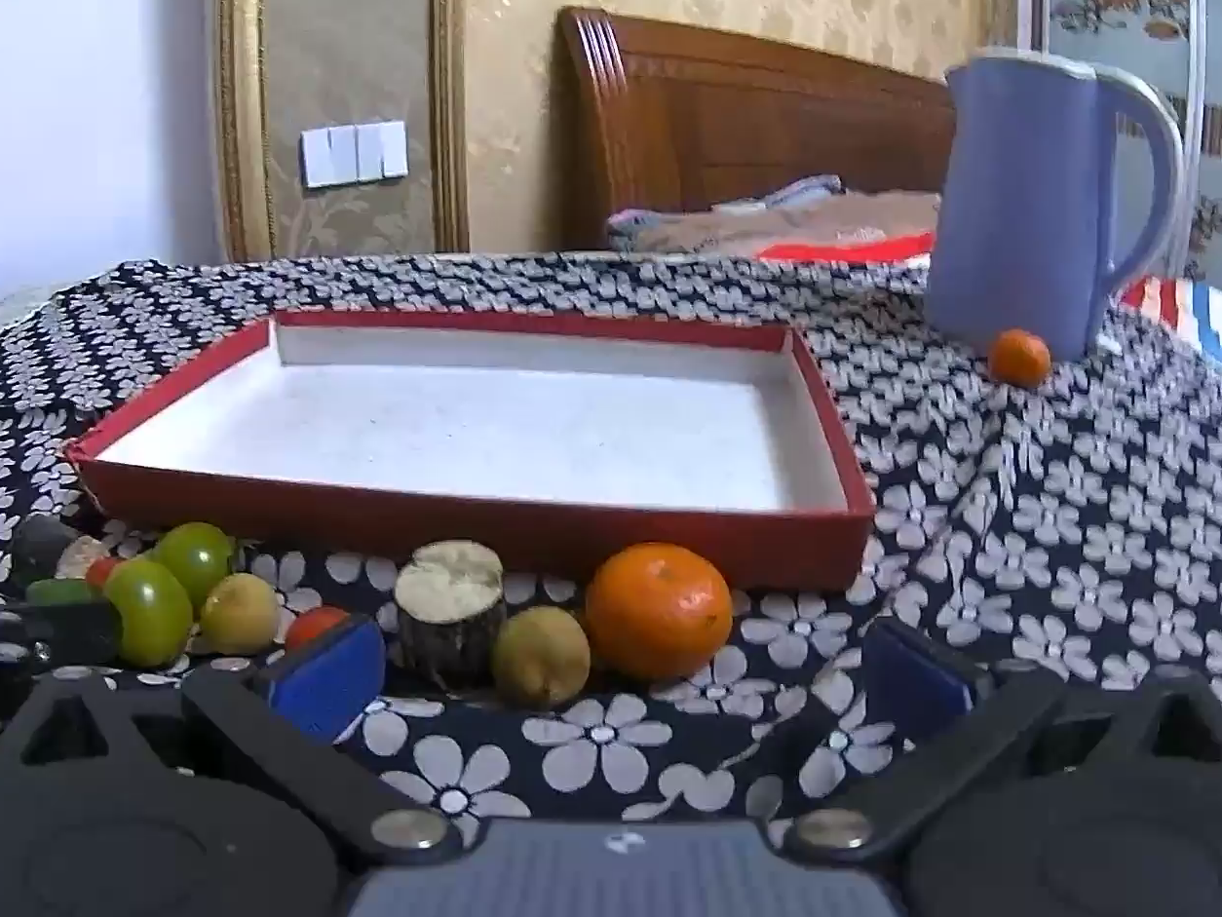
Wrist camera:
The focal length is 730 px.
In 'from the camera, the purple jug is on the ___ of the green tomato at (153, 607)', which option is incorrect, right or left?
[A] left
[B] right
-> [A] left
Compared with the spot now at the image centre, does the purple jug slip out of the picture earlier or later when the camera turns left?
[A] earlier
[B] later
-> [A] earlier
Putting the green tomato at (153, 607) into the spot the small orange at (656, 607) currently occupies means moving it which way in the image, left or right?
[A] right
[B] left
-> [A] right
